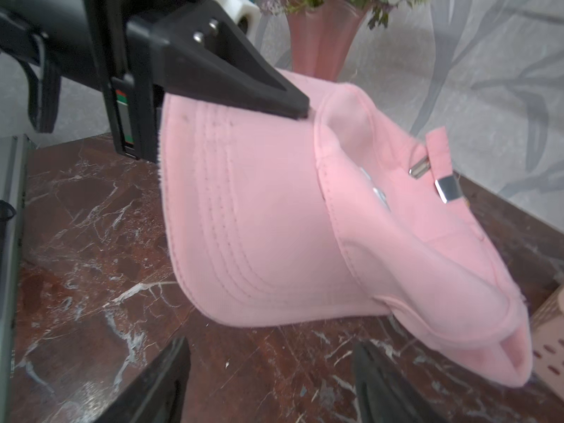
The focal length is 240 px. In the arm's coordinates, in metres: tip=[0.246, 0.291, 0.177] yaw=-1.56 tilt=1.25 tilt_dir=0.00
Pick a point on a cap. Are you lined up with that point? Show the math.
Cap: pixel (267, 219)
Spot straight below the gripper: (264, 416)
Gap right in the picture: about -0.003 m
Gap up in the picture: about 0.045 m
Picture right, in the arm's axes = (cos(yaw), sin(yaw)) = (cos(-1.56), sin(-1.56)) = (0.011, -1.000)
Picture up, in the arm's axes = (-sin(yaw), cos(yaw)) = (1.000, 0.011)
Move = gap right * picture right + gap up * picture up = -0.003 * (0.011, -1.000) + 0.045 * (1.000, 0.011) = (0.045, 0.003) m
Target = tip + move = (0.246, 0.291) + (0.045, 0.003) = (0.291, 0.294) m
Distance to move = sqrt(0.045^2 + 0.003^2) = 0.045 m
Lined up (within 0.02 m)? 0.045 >= 0.02, so no
